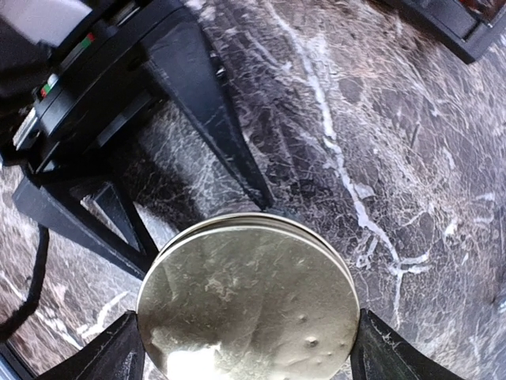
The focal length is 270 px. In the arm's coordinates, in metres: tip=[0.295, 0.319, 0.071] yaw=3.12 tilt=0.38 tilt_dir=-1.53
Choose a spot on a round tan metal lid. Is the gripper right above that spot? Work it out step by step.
Round tan metal lid: pixel (248, 297)
Where the gripper would land: (246, 328)
Error right in the image ≈ 0.001 m
Error up in the image ≈ 0.018 m
Image right, in the arm's axes = (cos(yaw), sin(yaw)) = (cos(3.12), sin(3.12)) = (-1.000, 0.022)
Image up, in the arm's axes = (-sin(yaw), cos(yaw)) = (-0.022, -1.000)
Move = error right * image right + error up * image up = 0.001 * (-1.000, 0.022) + 0.018 * (-0.022, -1.000) = (-0.001, -0.018) m
Goal = tip + move = (0.295, 0.319) + (-0.001, -0.018) = (0.294, 0.301) m
Distance to move = sqrt((-0.001)^2 + (-0.018)^2) = 0.018 m
Lined up (within 0.02 m)? 0.018 < 0.02, so yes
